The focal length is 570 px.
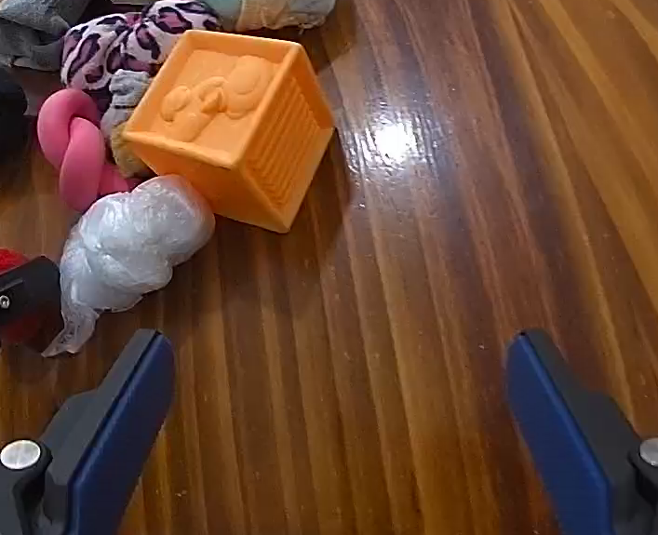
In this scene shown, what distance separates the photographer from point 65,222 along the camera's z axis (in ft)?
0.849

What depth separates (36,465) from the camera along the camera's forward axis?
0.259 ft

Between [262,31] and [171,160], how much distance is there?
0.346ft

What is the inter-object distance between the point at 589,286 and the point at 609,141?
62mm

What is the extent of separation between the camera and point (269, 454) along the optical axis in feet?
0.654

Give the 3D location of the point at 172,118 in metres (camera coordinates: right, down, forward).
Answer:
(-0.057, -0.052, 0.196)

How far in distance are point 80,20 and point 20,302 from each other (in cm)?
21.2

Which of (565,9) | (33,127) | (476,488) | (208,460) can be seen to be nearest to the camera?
(476,488)

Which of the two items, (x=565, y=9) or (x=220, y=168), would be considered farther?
(x=565, y=9)

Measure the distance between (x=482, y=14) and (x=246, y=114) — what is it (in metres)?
0.131

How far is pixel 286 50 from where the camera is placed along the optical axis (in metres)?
0.191

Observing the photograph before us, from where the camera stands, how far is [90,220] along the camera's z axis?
21.2cm

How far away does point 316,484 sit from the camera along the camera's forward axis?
0.629 feet

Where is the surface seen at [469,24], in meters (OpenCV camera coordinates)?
(0.065, -0.111, 0.242)

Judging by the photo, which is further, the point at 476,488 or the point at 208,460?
the point at 208,460

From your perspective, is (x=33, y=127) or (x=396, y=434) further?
(x=33, y=127)

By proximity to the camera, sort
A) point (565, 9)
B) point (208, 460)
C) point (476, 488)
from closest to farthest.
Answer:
1. point (476, 488)
2. point (208, 460)
3. point (565, 9)

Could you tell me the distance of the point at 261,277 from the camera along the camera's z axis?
225 mm

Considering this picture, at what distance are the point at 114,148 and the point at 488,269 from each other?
0.513ft

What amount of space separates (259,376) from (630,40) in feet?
0.704

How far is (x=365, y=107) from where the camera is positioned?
240 millimetres

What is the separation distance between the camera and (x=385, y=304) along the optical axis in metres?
0.208

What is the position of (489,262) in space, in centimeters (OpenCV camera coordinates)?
(5.8, -0.1, 20.4)
